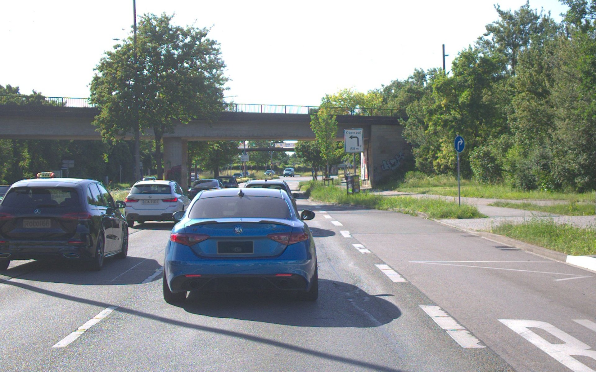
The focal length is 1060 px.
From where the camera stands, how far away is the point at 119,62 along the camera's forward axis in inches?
2433

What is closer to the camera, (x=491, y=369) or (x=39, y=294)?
(x=491, y=369)

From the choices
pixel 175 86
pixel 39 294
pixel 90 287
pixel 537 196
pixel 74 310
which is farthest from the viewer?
pixel 175 86

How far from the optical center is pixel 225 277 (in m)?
11.8

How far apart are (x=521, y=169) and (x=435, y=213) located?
545 inches

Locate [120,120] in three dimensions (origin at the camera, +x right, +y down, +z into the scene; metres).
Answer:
(-9.90, -3.49, 60.05)

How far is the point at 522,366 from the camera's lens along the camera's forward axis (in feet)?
29.3

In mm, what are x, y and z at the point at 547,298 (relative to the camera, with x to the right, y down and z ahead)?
(3299, 1516, 13983)

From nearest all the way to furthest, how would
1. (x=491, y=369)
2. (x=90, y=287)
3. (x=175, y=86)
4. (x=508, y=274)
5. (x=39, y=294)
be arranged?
(x=491, y=369)
(x=39, y=294)
(x=90, y=287)
(x=508, y=274)
(x=175, y=86)

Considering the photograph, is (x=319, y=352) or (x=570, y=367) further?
(x=319, y=352)

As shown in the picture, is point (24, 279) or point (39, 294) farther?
point (24, 279)

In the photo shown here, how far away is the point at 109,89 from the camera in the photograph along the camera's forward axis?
6235 cm

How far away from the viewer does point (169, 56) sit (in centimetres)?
6053

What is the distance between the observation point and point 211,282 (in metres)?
11.8

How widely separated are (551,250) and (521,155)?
31.1m

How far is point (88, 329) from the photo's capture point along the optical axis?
11003 mm

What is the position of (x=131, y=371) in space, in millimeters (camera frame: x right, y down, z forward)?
(-1336, 1531, 8661)

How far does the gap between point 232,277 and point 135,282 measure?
4664 mm

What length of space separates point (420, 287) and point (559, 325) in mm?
4083

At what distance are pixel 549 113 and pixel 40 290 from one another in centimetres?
4099

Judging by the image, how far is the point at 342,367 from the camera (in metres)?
9.01

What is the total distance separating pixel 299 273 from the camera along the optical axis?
1186 cm

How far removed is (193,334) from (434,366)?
301 centimetres
